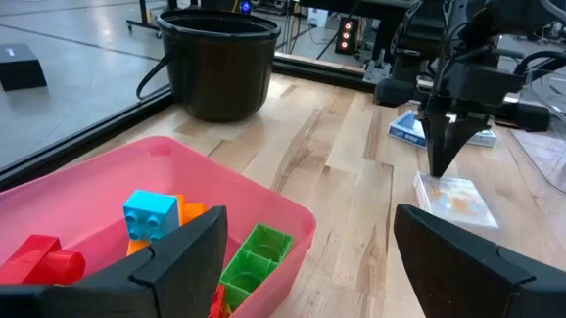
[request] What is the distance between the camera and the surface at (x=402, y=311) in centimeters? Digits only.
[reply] 24.6
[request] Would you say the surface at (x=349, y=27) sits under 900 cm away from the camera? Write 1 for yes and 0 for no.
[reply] 1
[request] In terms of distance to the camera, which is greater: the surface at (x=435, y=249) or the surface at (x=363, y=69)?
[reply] surface at (x=363, y=69)
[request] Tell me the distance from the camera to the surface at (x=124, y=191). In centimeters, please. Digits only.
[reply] 29.7
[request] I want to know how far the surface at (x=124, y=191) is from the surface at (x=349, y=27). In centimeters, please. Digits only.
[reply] 410.2
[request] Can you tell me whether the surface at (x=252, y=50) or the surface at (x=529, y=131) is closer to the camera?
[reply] surface at (x=529, y=131)
